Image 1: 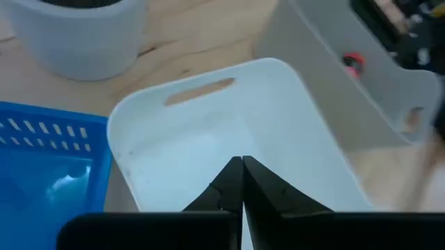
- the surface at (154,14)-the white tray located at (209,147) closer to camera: The white tray located at (209,147)
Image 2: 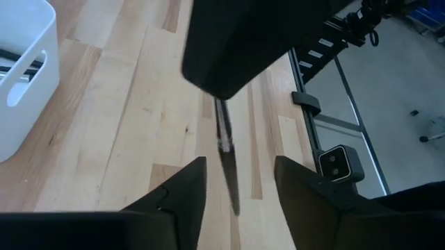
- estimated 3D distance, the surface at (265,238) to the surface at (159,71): 9.9 in
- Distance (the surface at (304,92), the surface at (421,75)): 150.4 in
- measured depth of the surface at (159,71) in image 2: 12.3 in
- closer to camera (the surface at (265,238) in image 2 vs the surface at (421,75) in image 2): The surface at (265,238) in image 2
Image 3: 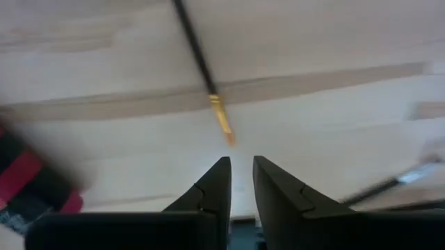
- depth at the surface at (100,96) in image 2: 10.2 in
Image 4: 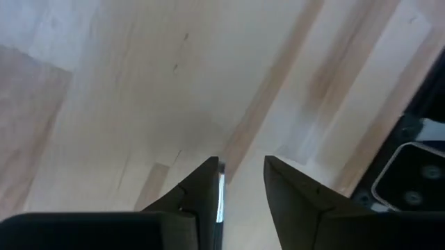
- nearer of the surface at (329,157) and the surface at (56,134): The surface at (56,134)
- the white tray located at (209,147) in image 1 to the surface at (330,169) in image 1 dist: 4.0 in
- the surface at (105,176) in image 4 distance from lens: 4.1 in
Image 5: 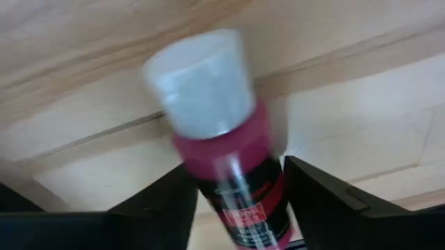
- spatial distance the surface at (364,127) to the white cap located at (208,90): 3.5 in
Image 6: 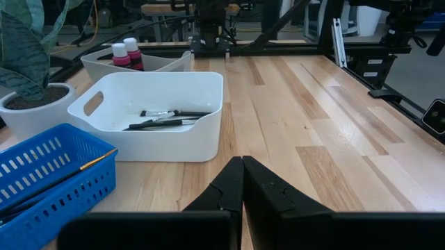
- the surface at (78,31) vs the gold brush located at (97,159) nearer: The gold brush located at (97,159)
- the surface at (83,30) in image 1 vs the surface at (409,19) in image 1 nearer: The surface at (83,30) in image 1
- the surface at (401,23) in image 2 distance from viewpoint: 157.2 in
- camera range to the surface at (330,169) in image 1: 6.7 in
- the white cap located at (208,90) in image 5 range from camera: 2.6 in
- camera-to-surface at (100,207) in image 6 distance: 10.1 in
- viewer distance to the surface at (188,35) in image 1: 9.7 in
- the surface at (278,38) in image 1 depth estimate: 9.2 in
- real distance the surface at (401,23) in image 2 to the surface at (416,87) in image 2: 74.7 in
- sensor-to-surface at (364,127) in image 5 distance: 4.4 in
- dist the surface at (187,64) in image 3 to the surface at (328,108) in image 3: 3.9 in
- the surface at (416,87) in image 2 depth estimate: 112.4 in
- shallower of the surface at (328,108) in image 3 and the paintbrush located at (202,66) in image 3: The paintbrush located at (202,66) in image 3
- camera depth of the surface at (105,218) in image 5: 1.4 in
